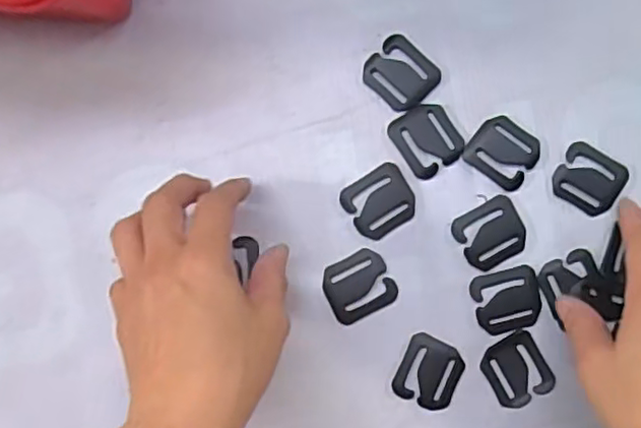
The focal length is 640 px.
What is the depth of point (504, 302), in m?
0.37
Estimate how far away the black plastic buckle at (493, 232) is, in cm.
37.0
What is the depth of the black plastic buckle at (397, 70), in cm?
36.9
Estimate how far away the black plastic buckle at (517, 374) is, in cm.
37.0
